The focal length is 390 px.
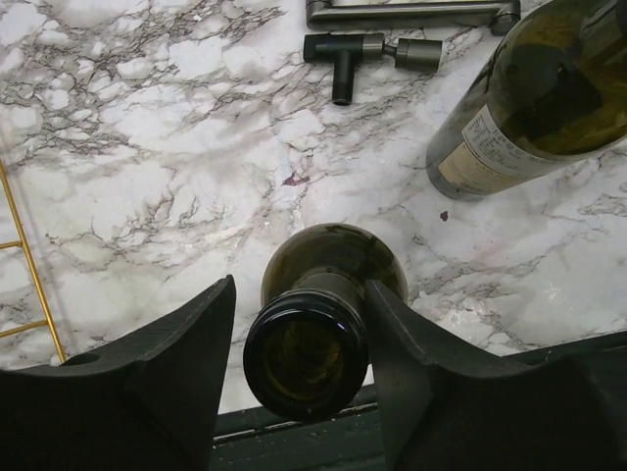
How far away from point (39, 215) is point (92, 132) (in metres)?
0.106

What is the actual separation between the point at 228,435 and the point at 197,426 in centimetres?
32.2

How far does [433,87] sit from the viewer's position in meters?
0.366

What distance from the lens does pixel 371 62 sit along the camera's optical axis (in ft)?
1.179

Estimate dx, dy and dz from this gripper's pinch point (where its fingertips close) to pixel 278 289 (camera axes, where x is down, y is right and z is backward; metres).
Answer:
(0.003, -0.010, -0.018)

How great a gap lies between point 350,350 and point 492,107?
157 mm

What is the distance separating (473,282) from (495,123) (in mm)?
205

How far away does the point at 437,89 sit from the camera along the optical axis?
0.365 m

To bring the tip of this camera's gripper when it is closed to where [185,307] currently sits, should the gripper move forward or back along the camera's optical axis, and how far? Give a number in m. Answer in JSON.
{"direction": "back", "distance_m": 0.036}

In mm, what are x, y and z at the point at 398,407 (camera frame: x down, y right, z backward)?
(40, 20, -92)

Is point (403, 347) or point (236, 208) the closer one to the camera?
point (403, 347)

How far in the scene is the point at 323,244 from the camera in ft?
0.568

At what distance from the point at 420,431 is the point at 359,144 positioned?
1.073ft

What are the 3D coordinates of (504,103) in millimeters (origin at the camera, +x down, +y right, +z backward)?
(-64, 88, -178)

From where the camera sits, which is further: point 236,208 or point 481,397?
point 236,208

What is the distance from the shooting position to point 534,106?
0.167 metres

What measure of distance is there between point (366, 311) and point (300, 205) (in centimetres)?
24.4

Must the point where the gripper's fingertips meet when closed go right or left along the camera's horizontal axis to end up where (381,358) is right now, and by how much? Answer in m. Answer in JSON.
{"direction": "right", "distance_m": 0.026}

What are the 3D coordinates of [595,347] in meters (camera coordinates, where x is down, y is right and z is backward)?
(0.098, 0.254, -0.347)

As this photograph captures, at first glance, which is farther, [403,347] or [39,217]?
[39,217]

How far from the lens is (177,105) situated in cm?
39.3

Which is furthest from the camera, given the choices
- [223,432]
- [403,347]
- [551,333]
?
[223,432]

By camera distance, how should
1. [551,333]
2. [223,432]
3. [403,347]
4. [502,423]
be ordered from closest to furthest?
1. [502,423]
2. [403,347]
3. [551,333]
4. [223,432]

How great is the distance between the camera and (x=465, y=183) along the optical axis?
28.5 centimetres

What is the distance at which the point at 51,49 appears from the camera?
1.344ft

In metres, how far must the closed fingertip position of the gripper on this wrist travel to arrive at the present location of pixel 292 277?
0.016

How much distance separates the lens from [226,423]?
0.384 metres
